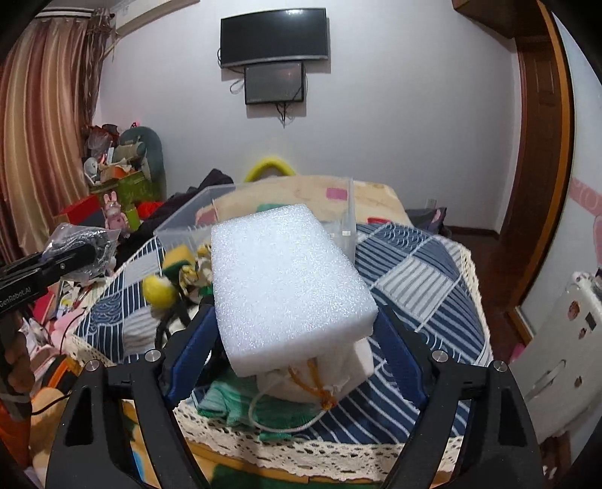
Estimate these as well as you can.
Compute the depth of the white foam block at (290,286) in camera coordinates. Give it in mm. A rough figure will do.
Answer:
roughly 115 mm
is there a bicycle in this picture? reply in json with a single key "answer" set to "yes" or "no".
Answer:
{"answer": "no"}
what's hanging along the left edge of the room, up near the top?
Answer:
a striped curtain
The white foam block at (290,286) from the white drawstring pouch at (339,380), distance? Give it in mm. A rough figure will do.
Answer:
roughly 75 mm
Camera distance of pixel (488,296)? Give it in mm. A rough figure will do.
Answer:
roughly 1067 mm
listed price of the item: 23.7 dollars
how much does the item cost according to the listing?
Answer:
the item is listed at 23.7 dollars.
Depth-wise, the white drawstring pouch at (339,380) or the yellow-green sponge at (177,261): which comes first?
Answer:
the white drawstring pouch
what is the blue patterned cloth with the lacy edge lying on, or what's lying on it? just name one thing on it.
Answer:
a clear plastic bin is sitting on the blue patterned cloth.
